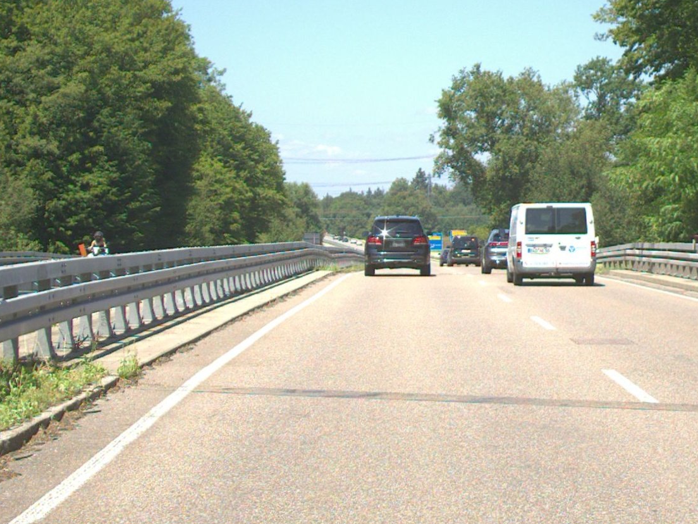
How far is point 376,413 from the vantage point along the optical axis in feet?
49.5

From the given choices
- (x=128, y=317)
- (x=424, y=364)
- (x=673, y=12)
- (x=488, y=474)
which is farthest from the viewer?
(x=673, y=12)

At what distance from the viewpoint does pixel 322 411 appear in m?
15.3

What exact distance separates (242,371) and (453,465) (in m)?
6.63

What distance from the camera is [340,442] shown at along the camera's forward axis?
1334cm

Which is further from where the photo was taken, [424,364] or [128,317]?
[128,317]

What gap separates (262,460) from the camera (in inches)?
494

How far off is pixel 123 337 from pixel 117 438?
28.1 feet

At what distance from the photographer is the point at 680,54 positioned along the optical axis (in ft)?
239

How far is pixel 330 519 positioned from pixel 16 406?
5.01 m

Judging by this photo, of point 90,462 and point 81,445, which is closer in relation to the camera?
point 90,462

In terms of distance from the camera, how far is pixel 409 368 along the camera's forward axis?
1920cm

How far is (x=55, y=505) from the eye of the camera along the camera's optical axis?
10916mm

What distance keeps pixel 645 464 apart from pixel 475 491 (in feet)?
4.55

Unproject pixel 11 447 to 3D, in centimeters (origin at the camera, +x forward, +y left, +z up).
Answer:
(1284, 199, -108)

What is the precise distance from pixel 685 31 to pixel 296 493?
5844 centimetres

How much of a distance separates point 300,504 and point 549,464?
1903 mm

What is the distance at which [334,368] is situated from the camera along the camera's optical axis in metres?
19.2

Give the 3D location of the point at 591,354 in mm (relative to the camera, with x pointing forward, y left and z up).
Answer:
(20928, -2347, -892)

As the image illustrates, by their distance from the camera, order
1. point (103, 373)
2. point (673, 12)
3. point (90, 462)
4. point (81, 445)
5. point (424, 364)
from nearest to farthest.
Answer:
point (90, 462) → point (81, 445) → point (103, 373) → point (424, 364) → point (673, 12)

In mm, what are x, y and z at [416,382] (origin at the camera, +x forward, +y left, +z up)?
(17501, -550, -968)

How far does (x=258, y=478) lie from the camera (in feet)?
38.6

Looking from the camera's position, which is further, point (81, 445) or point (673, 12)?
point (673, 12)
